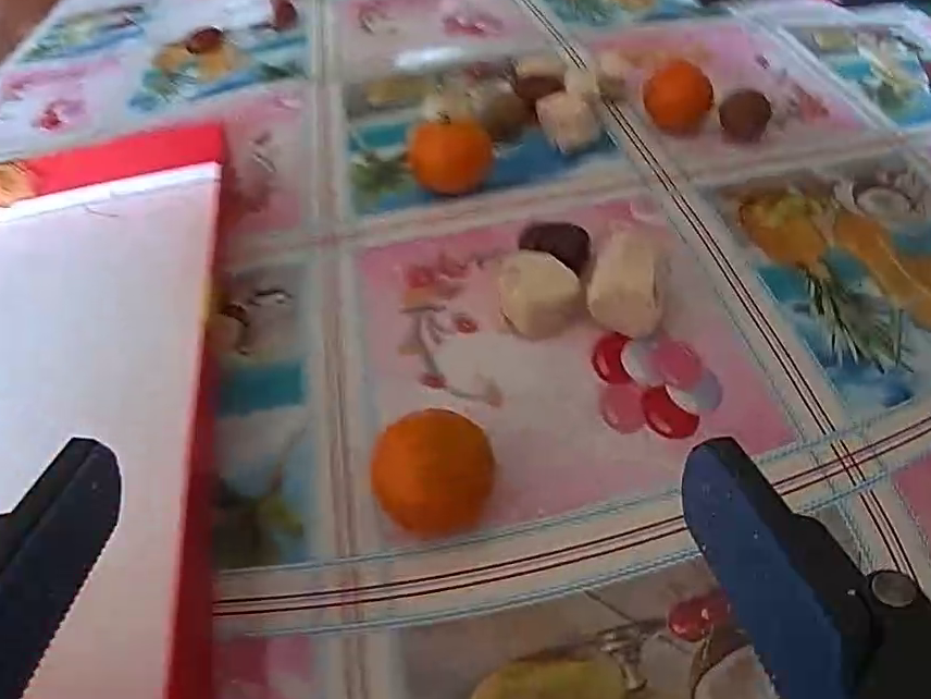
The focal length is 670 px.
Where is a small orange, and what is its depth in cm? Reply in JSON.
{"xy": [433, 463], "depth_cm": 16.0}
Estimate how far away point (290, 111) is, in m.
0.363
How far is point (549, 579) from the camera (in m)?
0.153
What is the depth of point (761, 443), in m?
0.169
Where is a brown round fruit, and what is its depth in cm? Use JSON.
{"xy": [746, 114], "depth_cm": 27.4}
